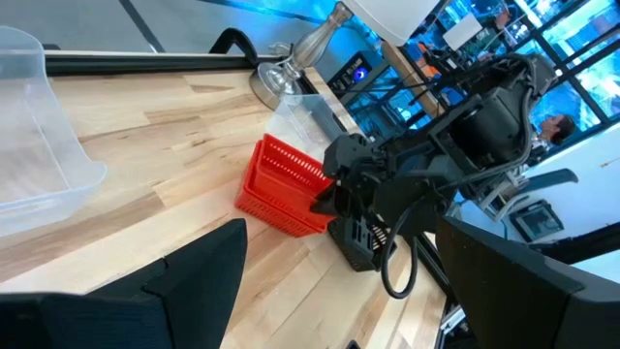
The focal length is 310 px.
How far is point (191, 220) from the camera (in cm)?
43.0
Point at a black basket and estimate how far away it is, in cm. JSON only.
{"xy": [360, 237], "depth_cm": 57.9}
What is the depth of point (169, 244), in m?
0.391
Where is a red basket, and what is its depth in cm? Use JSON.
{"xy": [272, 185], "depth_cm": 47.4}
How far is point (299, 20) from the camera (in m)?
3.793
